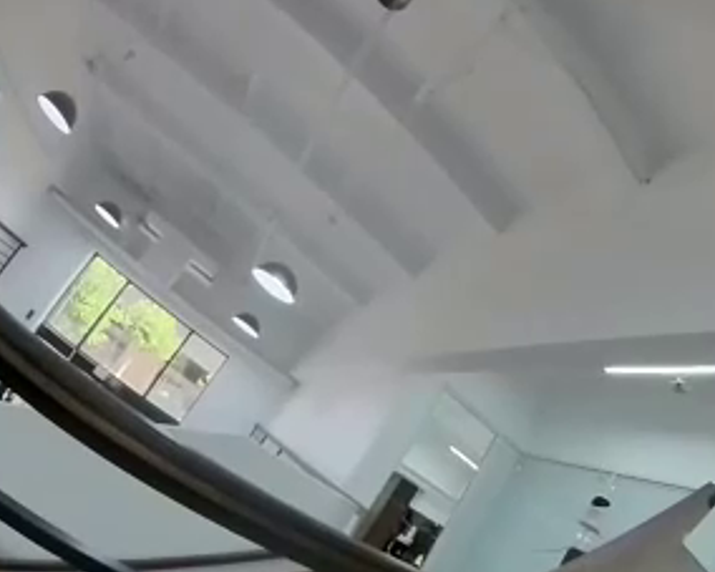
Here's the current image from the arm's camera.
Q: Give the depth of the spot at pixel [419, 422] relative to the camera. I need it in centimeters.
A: about 316.7 cm
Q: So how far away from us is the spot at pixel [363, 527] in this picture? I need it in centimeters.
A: about 186.6 cm
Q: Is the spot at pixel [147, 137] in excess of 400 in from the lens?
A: no
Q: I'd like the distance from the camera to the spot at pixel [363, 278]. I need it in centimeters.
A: about 496.0 cm
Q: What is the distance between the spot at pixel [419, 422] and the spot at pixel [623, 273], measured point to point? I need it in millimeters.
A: about 2189 mm
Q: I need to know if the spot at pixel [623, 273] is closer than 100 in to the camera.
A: yes
